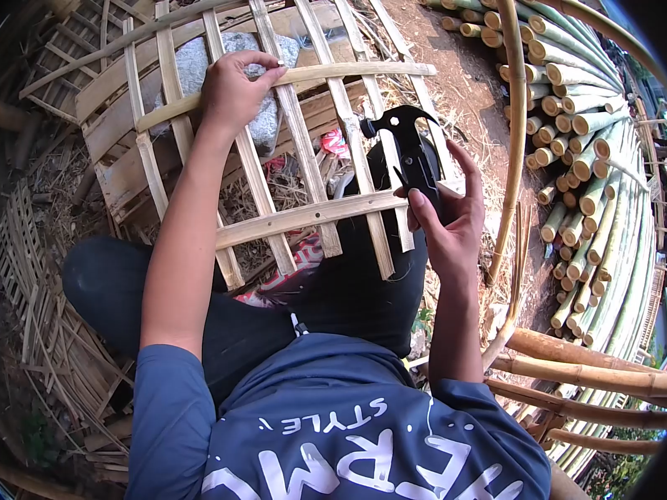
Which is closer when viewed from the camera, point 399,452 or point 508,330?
point 399,452

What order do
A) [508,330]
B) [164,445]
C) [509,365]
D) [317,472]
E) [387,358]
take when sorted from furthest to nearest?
[509,365], [508,330], [387,358], [317,472], [164,445]

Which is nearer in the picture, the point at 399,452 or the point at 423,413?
the point at 399,452

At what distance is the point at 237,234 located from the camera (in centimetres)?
30.4

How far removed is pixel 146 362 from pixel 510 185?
0.920m

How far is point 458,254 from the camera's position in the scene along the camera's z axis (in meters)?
0.239

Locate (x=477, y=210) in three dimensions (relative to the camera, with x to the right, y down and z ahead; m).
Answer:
(0.148, -0.041, 0.231)

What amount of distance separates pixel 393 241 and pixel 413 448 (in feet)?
0.858

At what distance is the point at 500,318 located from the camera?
3.054 ft

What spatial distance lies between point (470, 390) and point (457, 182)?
823 millimetres

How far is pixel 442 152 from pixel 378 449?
0.954 meters

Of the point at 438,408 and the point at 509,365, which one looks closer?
the point at 438,408

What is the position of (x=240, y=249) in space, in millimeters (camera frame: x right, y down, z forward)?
(-276, -4, 733)

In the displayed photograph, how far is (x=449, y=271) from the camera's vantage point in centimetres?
25.2

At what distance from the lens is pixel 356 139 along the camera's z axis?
12.49 inches

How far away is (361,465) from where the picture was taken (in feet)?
0.549

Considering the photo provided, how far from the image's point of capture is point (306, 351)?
0.348m

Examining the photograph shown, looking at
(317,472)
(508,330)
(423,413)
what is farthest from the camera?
(508,330)

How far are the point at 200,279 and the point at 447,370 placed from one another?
1.146 feet

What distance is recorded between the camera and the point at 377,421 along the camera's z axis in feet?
0.781

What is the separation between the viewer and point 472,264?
0.816 ft

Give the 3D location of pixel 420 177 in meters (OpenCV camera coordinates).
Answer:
(0.088, -0.072, 0.241)

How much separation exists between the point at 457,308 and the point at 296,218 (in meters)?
0.226
